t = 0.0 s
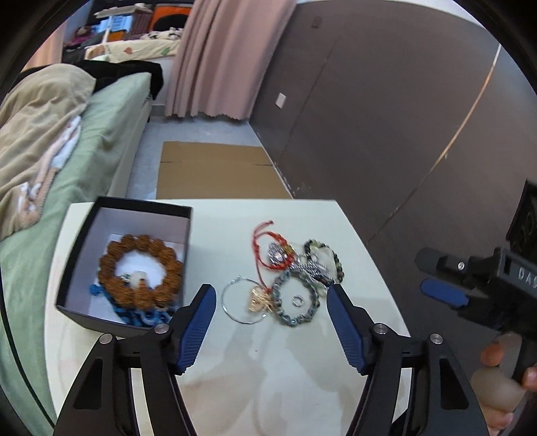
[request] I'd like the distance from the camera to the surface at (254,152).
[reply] 127.8 cm
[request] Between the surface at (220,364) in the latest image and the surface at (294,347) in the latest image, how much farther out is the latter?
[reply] 3.1 cm
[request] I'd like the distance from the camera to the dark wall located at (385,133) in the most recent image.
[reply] 56.2 cm
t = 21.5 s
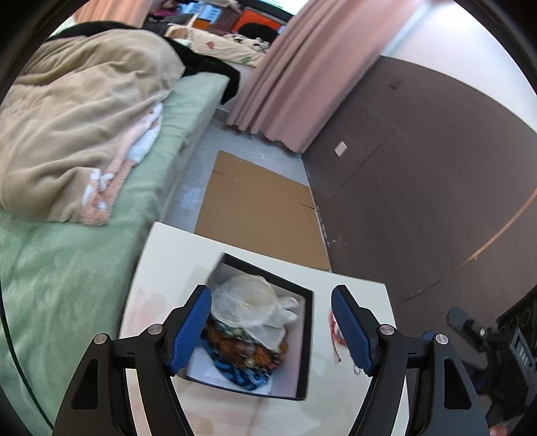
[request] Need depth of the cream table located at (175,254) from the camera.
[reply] 21.4 cm
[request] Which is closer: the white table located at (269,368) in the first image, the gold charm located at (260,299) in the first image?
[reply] the white table
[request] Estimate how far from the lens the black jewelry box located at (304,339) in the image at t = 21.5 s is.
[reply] 17.8 cm
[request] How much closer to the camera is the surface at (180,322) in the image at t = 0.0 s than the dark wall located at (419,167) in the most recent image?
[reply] 60.1 cm
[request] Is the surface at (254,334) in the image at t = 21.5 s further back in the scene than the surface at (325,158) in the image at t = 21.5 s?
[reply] no
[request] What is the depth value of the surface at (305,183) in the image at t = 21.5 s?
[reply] 144.6 cm
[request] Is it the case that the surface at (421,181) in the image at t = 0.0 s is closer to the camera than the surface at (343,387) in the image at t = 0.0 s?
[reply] no
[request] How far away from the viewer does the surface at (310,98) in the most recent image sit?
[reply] 124.5 cm
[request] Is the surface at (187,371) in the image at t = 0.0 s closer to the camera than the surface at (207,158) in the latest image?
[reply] yes
